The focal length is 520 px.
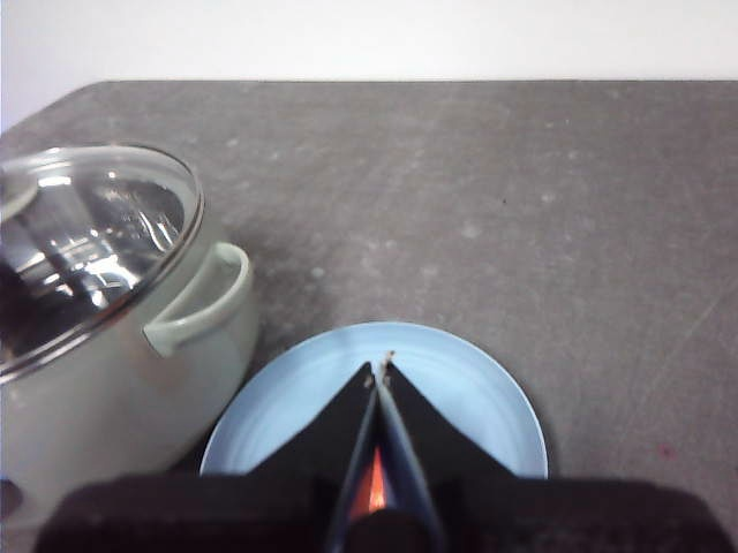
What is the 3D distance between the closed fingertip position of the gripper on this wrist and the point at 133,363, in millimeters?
186

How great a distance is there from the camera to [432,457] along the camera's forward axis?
0.084m

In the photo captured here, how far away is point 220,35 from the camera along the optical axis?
0.830m

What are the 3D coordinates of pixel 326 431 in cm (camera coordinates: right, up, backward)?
(-0.9, -2.8, -9.2)

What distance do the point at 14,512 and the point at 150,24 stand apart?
0.815 metres

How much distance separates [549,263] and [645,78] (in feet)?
1.252

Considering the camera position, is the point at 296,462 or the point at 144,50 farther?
the point at 144,50

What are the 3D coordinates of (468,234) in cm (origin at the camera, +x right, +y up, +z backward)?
(8.4, 3.8, -48.0)

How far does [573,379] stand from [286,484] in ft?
1.087

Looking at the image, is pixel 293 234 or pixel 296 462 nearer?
pixel 296 462

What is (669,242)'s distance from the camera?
434 mm

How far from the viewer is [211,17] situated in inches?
32.09

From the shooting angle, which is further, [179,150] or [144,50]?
[144,50]

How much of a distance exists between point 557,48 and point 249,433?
0.608 metres

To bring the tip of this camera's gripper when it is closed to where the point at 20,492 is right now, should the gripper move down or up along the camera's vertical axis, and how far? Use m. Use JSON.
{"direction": "down", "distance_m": 0.085}

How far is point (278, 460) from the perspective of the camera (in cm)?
8.3

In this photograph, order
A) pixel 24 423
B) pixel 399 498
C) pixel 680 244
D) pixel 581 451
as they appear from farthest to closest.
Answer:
pixel 680 244, pixel 581 451, pixel 24 423, pixel 399 498

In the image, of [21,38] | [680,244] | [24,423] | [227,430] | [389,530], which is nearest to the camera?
[389,530]

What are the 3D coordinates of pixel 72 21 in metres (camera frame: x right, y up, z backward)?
(-0.530, 0.440, -0.899)

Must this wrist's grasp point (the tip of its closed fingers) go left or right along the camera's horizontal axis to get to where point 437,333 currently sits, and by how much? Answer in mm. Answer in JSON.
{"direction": "right", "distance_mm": 42}

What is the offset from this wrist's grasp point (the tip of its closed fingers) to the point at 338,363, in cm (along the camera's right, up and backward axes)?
(-2.9, -3.9, -24.5)

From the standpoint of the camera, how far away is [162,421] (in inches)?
11.66

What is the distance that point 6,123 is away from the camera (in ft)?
3.630

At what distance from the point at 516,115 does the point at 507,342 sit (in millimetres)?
360

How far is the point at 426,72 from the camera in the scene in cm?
75.7

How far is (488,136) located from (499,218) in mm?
160

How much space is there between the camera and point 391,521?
7.6cm
